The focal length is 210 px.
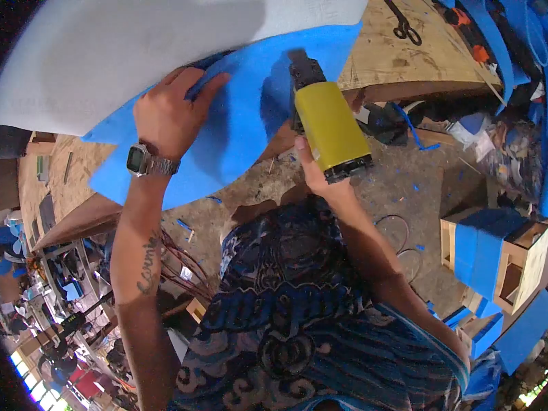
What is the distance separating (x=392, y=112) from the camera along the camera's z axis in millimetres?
1075

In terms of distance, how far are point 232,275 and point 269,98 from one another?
0.283m

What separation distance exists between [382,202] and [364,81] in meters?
1.057

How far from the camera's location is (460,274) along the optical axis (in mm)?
1010

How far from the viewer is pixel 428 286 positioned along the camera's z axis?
52.21 inches

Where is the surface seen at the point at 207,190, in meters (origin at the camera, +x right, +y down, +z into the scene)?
(-0.124, -0.027, 0.376)

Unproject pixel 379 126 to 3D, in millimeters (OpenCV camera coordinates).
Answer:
(648, -498, 1133)

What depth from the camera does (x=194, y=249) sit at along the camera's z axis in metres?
1.353

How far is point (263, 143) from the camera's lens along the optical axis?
35.5cm

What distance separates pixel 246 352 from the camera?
7.67 inches

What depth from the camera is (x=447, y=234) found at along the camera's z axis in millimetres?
1150

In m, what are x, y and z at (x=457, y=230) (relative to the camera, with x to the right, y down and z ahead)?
(1.227, 0.176, 1.004)

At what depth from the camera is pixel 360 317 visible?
0.719ft

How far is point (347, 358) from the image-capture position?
162 mm
